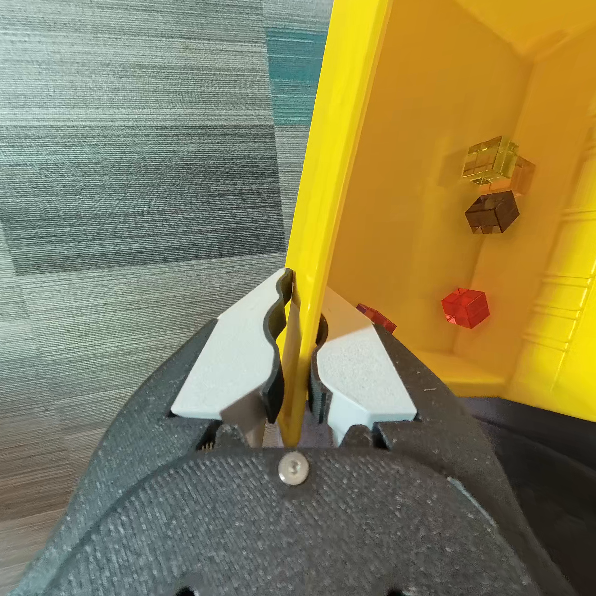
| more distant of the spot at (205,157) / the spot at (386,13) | the spot at (205,157) |
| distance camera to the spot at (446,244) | 214 millimetres |
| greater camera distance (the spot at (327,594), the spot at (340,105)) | the spot at (340,105) |
